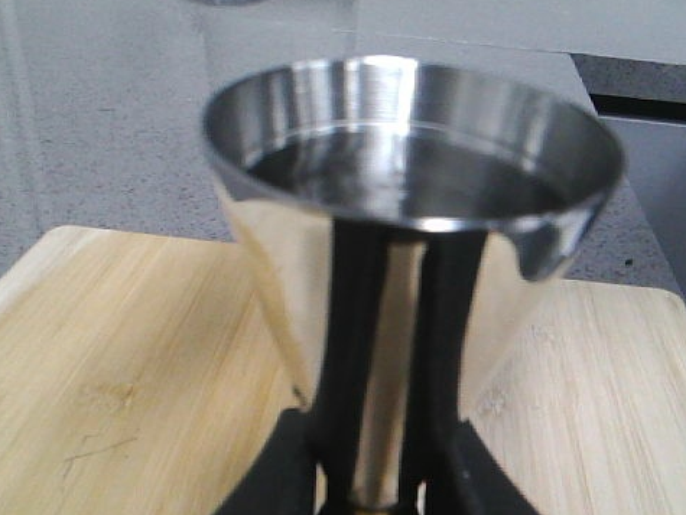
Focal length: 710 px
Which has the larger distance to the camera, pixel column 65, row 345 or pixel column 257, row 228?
pixel column 65, row 345
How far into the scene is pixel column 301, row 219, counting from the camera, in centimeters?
about 6.3 centimetres
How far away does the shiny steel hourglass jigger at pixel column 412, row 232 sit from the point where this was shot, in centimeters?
about 5.9 centimetres
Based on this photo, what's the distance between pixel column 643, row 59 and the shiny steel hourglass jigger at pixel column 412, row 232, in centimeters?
about 74.7 centimetres
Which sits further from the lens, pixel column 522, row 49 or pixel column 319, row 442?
pixel column 522, row 49
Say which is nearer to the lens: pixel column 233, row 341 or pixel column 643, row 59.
pixel column 233, row 341
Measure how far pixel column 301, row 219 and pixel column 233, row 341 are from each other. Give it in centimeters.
about 20.7 centimetres
